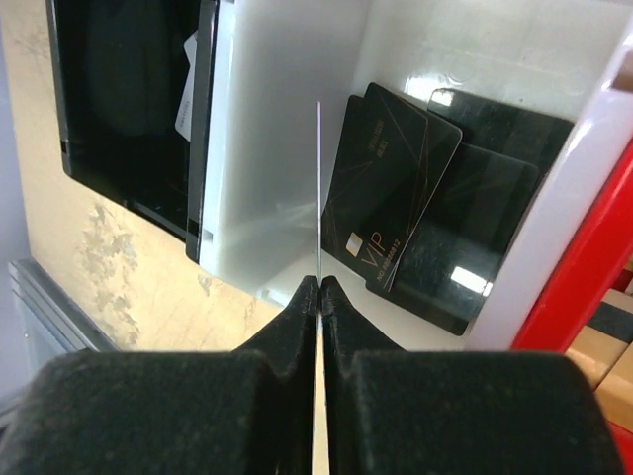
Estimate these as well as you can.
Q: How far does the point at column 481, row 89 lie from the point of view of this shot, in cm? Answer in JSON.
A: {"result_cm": 15.5}
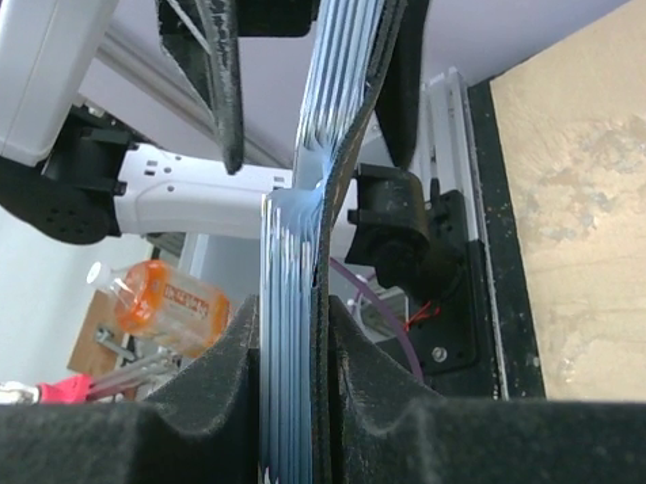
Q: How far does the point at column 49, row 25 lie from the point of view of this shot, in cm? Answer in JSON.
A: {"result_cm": 29.8}
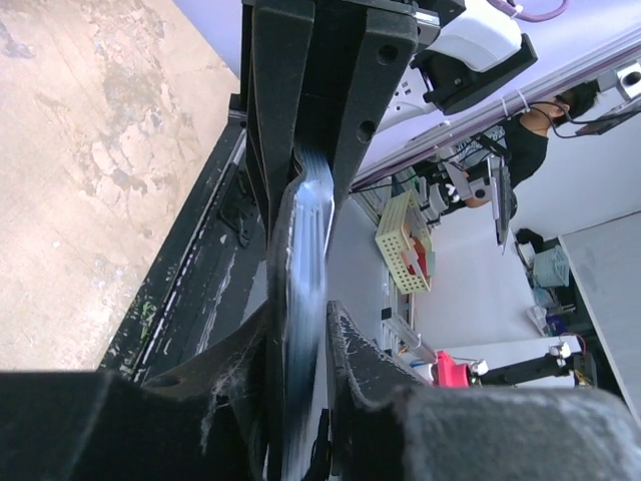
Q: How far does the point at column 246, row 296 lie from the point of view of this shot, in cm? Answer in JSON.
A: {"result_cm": 58.7}
